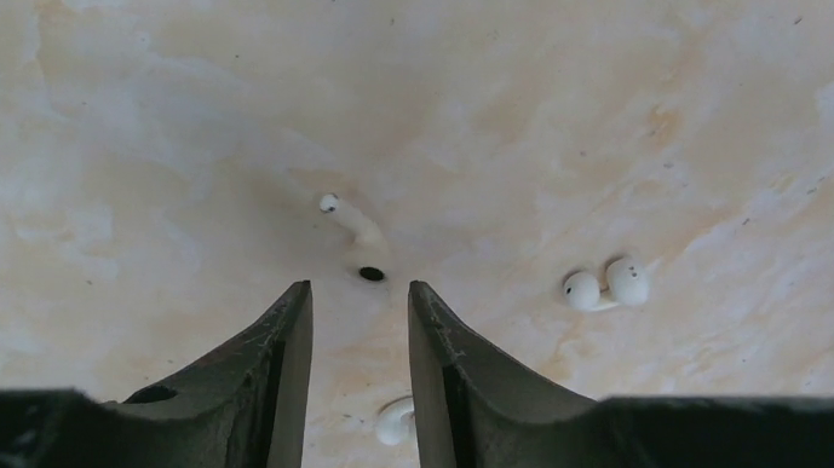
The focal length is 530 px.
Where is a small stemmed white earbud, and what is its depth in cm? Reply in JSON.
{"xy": [625, 275], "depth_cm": 17.6}
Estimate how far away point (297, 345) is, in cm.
11.4
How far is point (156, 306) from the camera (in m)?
0.166
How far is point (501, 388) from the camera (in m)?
0.078
